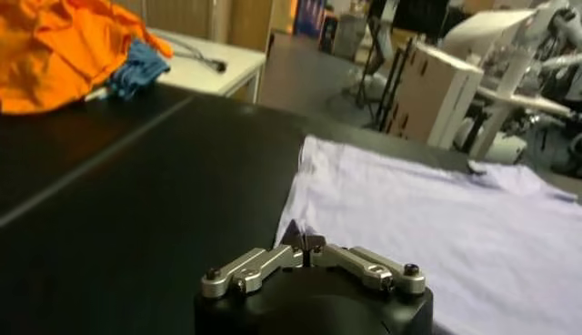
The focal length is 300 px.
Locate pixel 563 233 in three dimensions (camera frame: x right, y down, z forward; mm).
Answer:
(410, 98, 446)

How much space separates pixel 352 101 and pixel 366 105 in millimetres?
190

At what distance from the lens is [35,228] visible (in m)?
0.286

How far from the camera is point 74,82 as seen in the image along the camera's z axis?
511mm

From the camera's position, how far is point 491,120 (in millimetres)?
1484

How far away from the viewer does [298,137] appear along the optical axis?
566mm

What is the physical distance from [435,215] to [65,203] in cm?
46.5

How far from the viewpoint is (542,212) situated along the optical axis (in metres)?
0.489

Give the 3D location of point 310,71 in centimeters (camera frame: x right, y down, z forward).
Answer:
(30.6, -154.1, 476.1)

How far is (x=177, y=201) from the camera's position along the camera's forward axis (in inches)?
14.07

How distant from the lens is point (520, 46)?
2445 millimetres

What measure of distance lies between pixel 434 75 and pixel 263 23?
1185 mm

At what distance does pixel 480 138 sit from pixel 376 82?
2.375 metres

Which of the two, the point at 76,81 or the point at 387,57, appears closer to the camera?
the point at 76,81

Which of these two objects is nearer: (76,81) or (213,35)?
(76,81)

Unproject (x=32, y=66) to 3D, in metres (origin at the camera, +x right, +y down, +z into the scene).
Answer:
(-0.430, -0.168, 0.491)

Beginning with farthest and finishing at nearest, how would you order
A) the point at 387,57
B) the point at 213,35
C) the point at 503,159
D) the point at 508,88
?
the point at 387,57, the point at 503,159, the point at 213,35, the point at 508,88

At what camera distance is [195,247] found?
0.992 feet

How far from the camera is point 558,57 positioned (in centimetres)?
231.1

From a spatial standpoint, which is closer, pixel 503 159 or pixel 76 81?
pixel 76 81

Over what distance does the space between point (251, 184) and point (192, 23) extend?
70.14 inches

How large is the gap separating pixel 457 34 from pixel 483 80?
1407 mm

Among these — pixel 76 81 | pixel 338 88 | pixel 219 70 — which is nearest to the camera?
pixel 76 81
